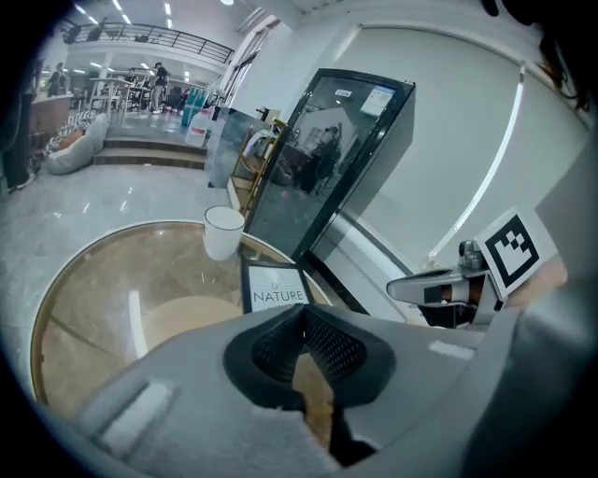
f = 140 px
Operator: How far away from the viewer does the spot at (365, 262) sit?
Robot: approximately 851 millimetres
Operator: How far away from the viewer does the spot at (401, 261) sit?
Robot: approximately 924 millimetres
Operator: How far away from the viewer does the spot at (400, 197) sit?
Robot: approximately 866 millimetres
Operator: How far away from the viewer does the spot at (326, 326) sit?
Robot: approximately 78 millimetres
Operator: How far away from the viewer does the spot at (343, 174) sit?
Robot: approximately 403 millimetres
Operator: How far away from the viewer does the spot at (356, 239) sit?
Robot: approximately 1014 millimetres
